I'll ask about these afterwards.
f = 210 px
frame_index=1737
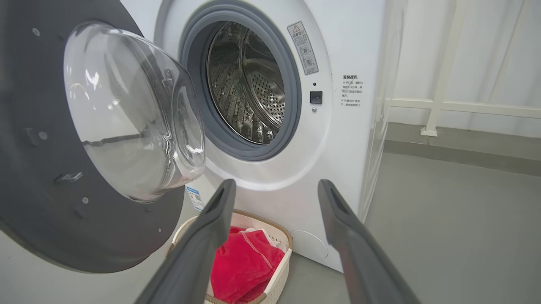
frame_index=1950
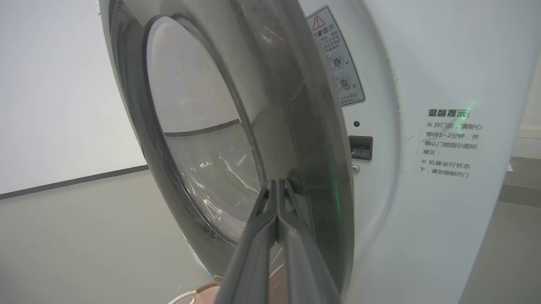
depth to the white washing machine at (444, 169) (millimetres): 124
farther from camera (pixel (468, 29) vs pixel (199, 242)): pixel (199, 242)
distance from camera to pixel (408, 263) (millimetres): 163
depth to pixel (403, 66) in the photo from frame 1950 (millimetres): 125
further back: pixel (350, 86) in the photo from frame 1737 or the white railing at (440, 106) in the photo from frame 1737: white railing at (440, 106) in the photo from frame 1737
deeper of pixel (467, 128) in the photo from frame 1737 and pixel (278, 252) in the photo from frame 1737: pixel (467, 128) in the photo from frame 1737
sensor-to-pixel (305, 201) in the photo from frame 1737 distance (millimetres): 454
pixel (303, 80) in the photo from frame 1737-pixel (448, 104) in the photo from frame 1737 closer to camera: pixel (303, 80) in the photo from frame 1737
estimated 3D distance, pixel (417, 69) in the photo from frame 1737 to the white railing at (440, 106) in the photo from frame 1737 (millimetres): 183
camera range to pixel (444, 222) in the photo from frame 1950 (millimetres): 134
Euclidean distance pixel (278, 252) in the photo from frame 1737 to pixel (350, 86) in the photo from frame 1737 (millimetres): 366
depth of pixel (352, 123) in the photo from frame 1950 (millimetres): 168
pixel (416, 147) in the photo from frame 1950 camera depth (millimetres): 138
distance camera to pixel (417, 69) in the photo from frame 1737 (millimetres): 871
